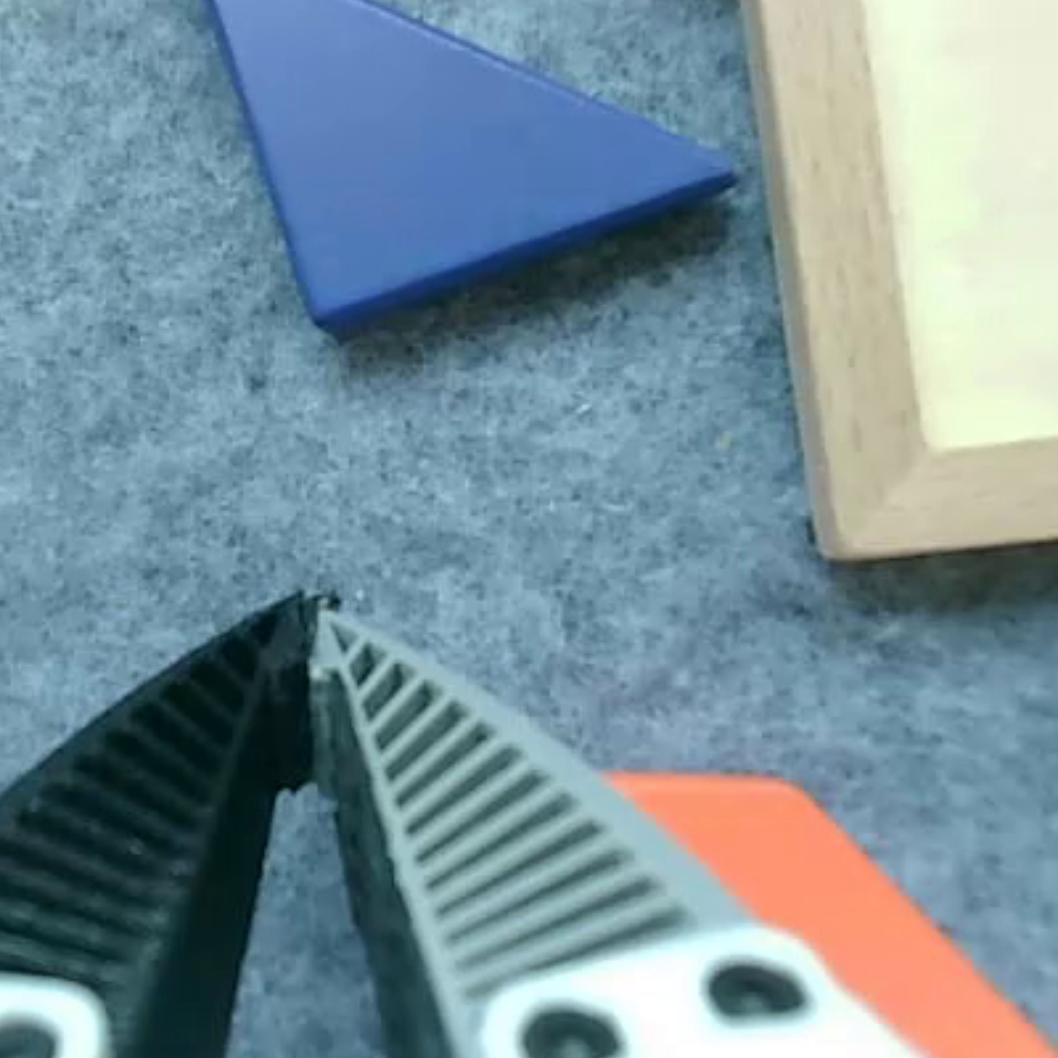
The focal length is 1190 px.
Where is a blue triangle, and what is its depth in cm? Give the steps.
Pixel: (429, 162)
Edges: (337, 331), (464, 43)
Size in the image = √((464 − 337)² + (331 − 43)²) = 315 px
True size ≈ 3.3 cm
Depth = focal length × true size ÷ size in the image = 1190 × 3.3 ÷ 315 = 12.5 cm
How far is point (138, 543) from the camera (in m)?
0.14
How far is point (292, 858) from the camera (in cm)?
13.1
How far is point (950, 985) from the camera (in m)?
0.11
